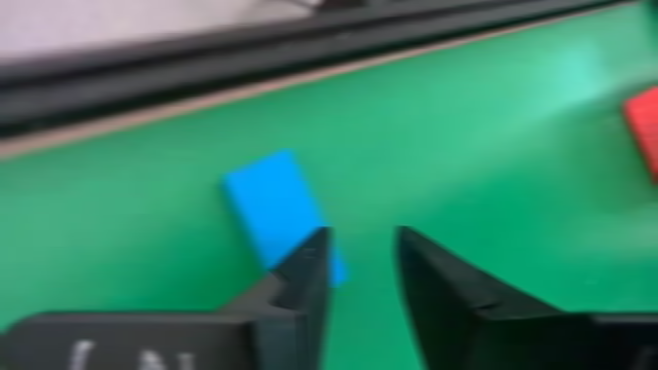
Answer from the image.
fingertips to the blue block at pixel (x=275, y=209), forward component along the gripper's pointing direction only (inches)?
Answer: about 0.9 inches
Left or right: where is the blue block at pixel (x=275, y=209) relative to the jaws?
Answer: left
